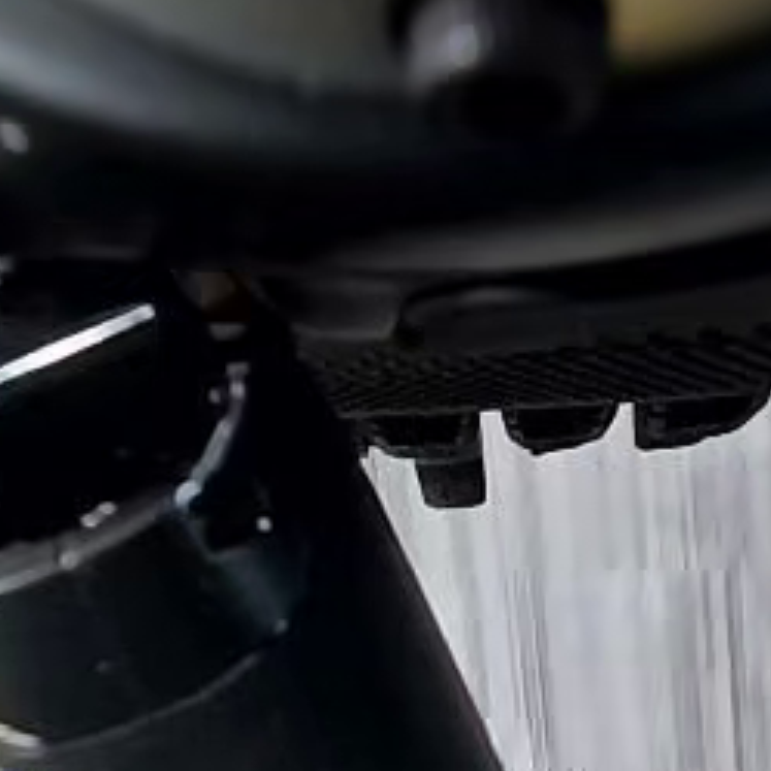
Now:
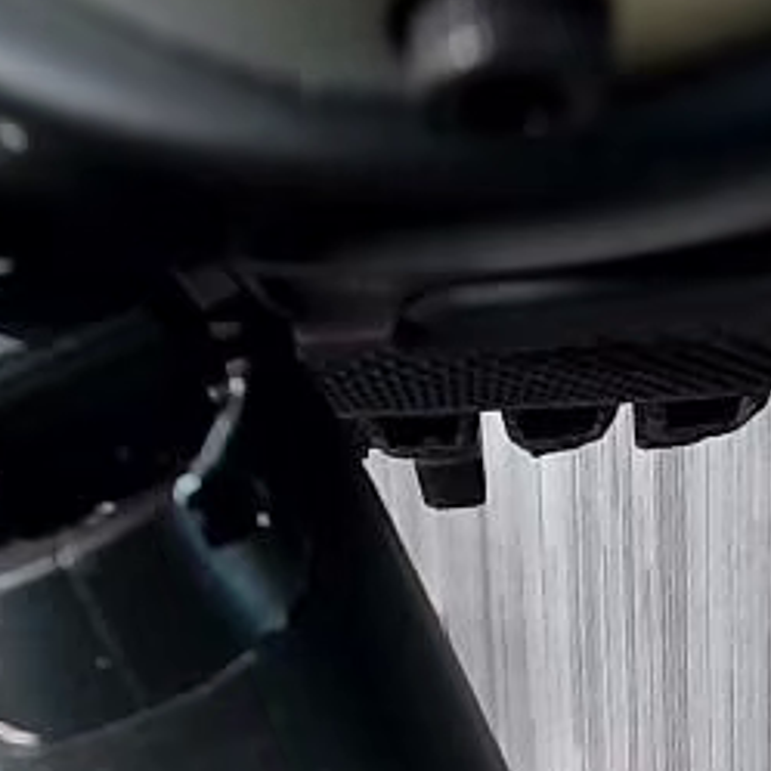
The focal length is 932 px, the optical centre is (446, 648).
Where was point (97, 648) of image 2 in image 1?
on the gripper
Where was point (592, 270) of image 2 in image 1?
on the gripper
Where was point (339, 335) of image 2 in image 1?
on the gripper
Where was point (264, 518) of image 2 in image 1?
on the gripper
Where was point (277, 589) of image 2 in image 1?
on the gripper
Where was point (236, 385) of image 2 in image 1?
on the gripper
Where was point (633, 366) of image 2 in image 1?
on the gripper
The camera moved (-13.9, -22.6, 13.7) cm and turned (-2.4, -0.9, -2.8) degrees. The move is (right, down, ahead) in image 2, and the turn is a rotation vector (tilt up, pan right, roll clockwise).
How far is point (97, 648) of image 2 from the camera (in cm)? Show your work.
Match in image 1: it moves with the camera, so can't triangulate
Depth ≈ 7.3 cm
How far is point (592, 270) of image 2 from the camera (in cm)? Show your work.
Match in image 1: it moves with the camera, so can't triangulate
Depth ≈ 6.1 cm
